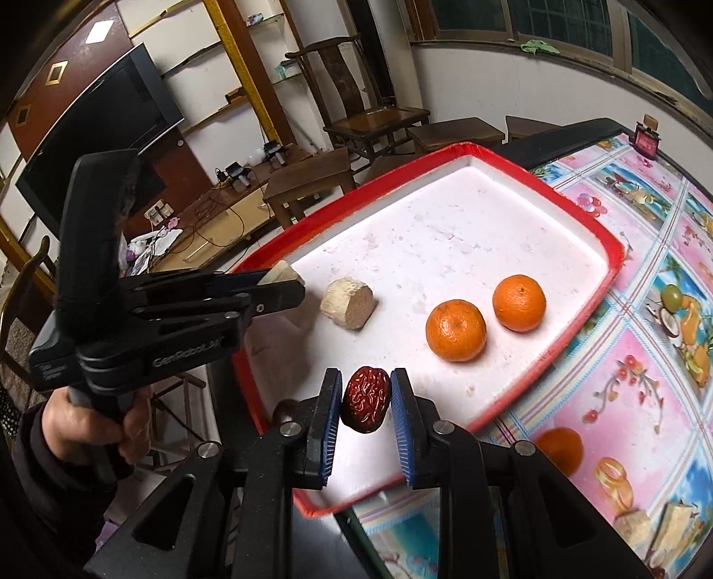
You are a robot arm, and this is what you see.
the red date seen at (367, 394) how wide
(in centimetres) approximately 1.9 centimetres
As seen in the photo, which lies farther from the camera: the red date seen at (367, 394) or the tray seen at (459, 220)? the tray
